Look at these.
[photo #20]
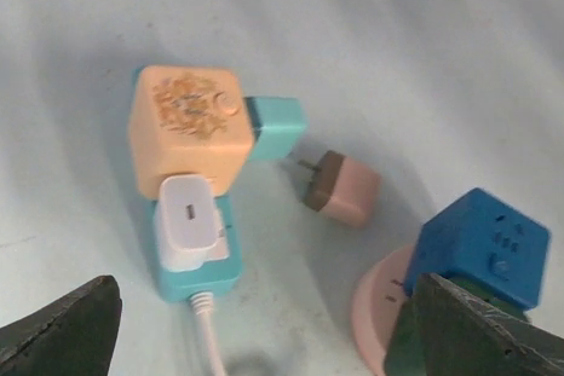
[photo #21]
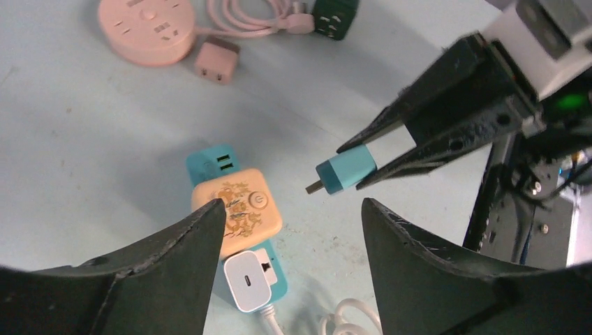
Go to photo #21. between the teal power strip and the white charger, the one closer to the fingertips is the white charger.
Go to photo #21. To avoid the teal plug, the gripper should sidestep left.
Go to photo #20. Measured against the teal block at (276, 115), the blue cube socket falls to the right in the image.
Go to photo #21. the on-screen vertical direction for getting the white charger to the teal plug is up
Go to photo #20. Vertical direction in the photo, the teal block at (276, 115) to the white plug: down.
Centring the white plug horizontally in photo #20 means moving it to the right.
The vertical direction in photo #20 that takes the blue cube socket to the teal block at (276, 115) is up.
